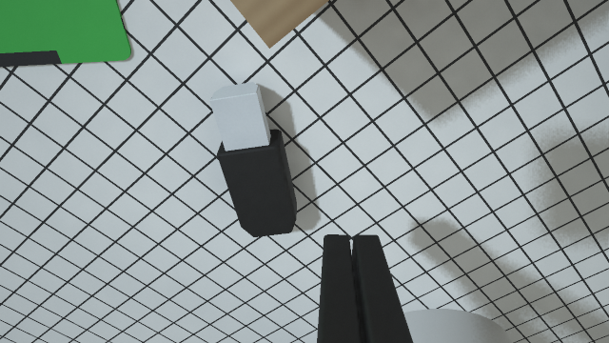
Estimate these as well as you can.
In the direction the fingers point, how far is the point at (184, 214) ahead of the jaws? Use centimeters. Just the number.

4.3

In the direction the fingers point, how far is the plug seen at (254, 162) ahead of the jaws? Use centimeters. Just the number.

3.1

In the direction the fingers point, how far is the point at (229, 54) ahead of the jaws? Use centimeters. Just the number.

4.2

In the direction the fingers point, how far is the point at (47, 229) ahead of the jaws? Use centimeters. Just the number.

4.3

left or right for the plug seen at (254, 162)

left

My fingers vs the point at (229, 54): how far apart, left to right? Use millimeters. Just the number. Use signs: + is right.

-33

